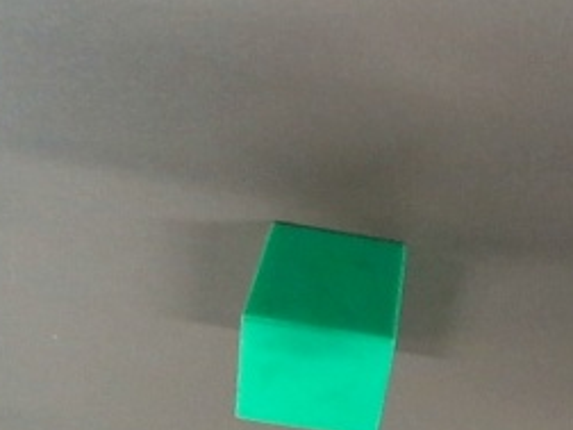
What gripper opening do I need for the small bright green cube seen at [319, 324]?
A: 3 cm
B: 2 cm
A
Camera distance of the small bright green cube seen at [319, 324]?
A: 20 cm
B: 6 cm
C: 10 cm
D: 3 cm
A
